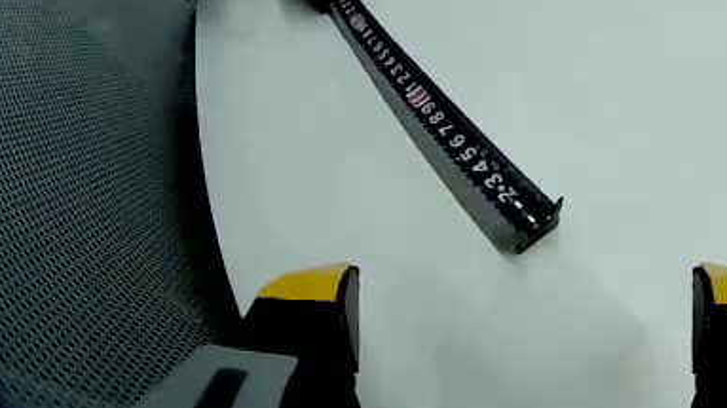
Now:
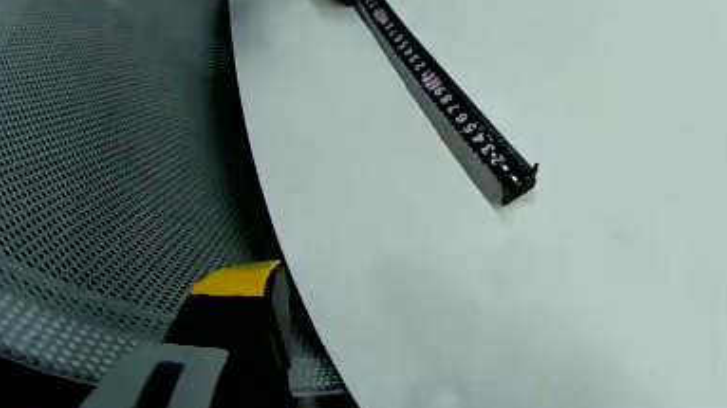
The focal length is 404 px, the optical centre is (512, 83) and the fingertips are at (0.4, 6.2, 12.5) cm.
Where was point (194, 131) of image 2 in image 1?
[156, 167]
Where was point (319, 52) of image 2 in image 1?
[291, 64]
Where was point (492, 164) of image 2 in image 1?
[500, 200]
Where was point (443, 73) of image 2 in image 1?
[432, 85]
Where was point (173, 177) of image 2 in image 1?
[130, 219]
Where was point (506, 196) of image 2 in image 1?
[522, 242]
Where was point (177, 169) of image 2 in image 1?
[134, 211]
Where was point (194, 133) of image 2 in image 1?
[156, 169]
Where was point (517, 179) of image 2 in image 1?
[534, 219]
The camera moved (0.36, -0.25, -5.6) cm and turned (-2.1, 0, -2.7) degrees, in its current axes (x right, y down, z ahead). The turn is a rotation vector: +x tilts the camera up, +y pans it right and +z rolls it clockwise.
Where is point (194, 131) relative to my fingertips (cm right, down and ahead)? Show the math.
Match in image 1: (156, 167)
Lens distortion: too large to triangulate
Depth ≈ 22.5 cm
Right of the camera ≈ -23.1 cm
Down from the camera ≈ 3.5 cm
From the fingertips = (right, down, depth) - fingertips = (-23.1, 3.5, 22.5) - (0.4, 6.2, 12.5) = (-23.5, -2.7, 10.0) cm
If I closed now, would that point be between the fingertips? no
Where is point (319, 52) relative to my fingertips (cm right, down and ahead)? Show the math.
Match in image 1: (291, 64)
Lens distortion: too large to triangulate
Depth ≈ 30.9 cm
Right of the camera ≈ -16.1 cm
Down from the camera ≈ -2.6 cm
From the fingertips = (right, down, depth) - fingertips = (-16.1, -2.6, 30.9) - (0.4, 6.2, 12.5) = (-16.5, -8.8, 18.4) cm
If I closed now, would that point be between the fingertips? no
